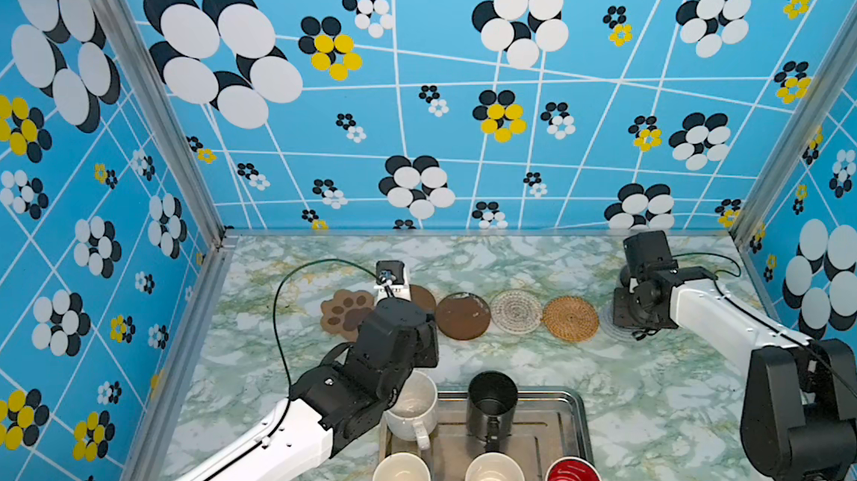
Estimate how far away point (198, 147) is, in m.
1.102
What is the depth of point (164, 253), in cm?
107.2
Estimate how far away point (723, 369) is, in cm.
101.0
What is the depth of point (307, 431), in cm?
52.3
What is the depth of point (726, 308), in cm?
63.2
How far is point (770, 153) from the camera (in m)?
1.105
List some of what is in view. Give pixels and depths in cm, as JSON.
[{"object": "tan rattan round coaster", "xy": [569, 318], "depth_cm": 108.0}, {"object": "dark brown round wooden coaster", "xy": [421, 297], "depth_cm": 111.3}, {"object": "black metal mug", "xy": [493, 396], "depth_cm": 91.8}, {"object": "white ceramic mug", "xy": [417, 406], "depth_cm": 95.0}, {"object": "multicolour woven round coaster", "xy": [514, 312], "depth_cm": 108.5}, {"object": "rusty brown round coaster", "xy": [463, 315], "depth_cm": 108.9}]
